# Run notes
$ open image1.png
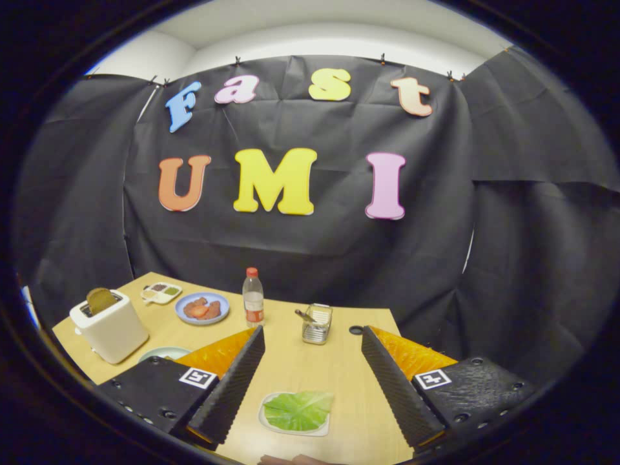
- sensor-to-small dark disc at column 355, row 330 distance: 56.8 centimetres.
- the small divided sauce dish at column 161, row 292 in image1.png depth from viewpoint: 65.6 centimetres.
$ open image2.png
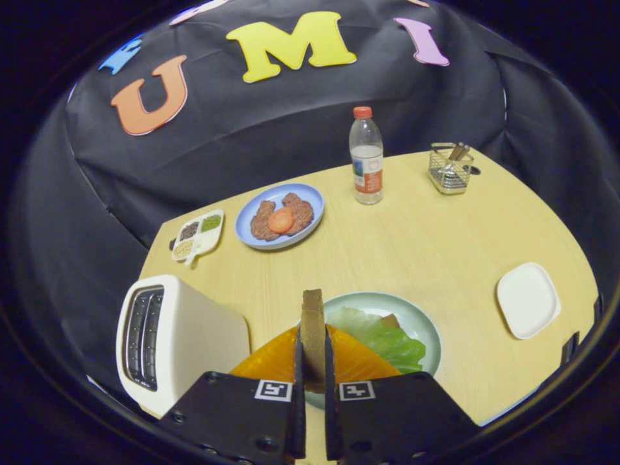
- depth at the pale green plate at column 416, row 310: 22.1 centimetres.
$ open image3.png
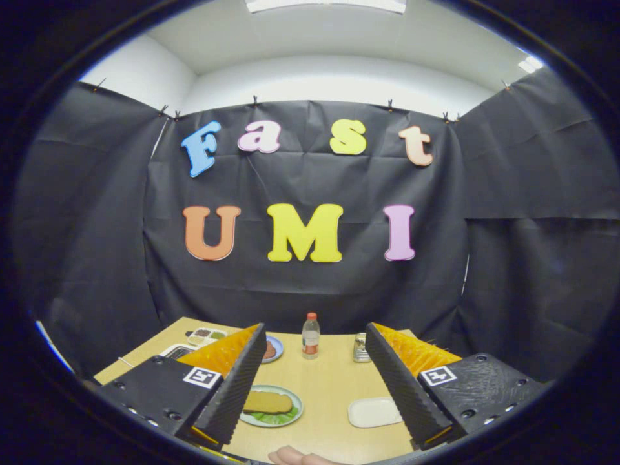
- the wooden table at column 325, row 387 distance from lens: 45.6 centimetres.
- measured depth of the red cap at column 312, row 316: 63.7 centimetres.
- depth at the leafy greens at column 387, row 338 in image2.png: 19.9 centimetres.
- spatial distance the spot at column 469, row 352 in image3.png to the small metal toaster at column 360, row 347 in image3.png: 70.1 centimetres.
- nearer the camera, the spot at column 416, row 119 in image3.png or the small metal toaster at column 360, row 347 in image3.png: The small metal toaster at column 360, row 347 in image3.png.
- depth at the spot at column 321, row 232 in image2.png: 41.5 centimetres.
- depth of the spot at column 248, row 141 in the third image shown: 97.0 centimetres.
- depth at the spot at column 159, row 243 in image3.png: 90.4 centimetres.
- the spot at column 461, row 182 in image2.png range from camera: 36.5 centimetres.
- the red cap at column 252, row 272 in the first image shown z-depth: 54.6 centimetres.
